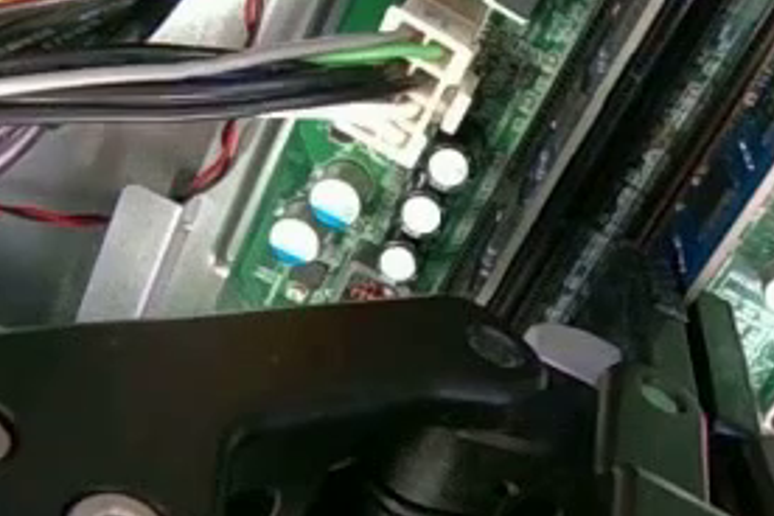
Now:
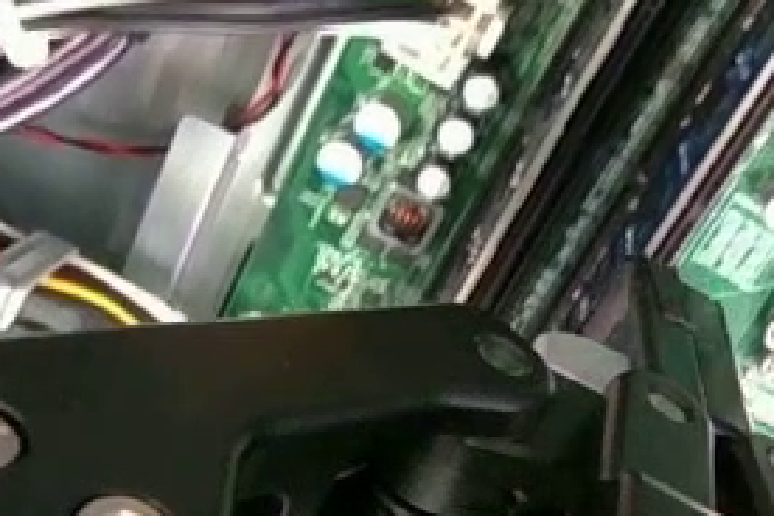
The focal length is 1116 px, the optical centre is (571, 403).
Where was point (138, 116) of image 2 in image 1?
[82, 178]
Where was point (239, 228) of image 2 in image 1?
[192, 299]
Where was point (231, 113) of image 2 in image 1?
[179, 180]
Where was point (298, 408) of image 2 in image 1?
on the gripper
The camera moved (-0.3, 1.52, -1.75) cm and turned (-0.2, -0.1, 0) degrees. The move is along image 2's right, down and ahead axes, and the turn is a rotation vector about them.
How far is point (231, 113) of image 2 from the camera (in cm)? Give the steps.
Match in image 1: (179, 180)
Lens distortion: small
Corrected for the turn = (179, 180) rotated by (0.2, 0.1, 0) degrees = (181, 176)
Parallax in y = 176 - 113 = 63 px
Pixels from centre = 176 - 403 = -227 px
Depth = (focal length * move down - pixels from centre * move ahead) / parallax = (1116 * 1.52 - (-227) * (-1.75)) / 63 = (1696.32 - 397.25) / 63 = 1299.07 / 63 = 20.6 cm
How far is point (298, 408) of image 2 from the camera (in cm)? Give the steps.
Match in image 1: it moves with the camera, so can't triangulate
Estimated depth ~ 9.5 cm
